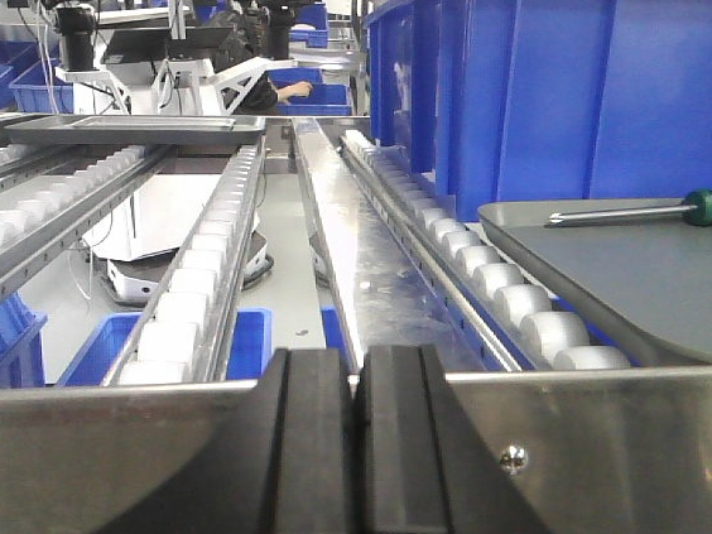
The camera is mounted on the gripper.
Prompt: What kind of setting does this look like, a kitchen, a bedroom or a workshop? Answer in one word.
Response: Workshop

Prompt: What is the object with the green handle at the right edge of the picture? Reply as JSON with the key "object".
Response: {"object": "screwdriver"}

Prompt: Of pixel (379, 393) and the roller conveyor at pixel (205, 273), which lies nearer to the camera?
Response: Pixel (379, 393).

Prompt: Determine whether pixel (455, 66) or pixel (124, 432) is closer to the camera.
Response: Pixel (124, 432).

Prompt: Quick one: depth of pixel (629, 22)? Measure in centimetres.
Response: 39.4 centimeters.

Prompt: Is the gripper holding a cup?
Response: No, it's not holding one.

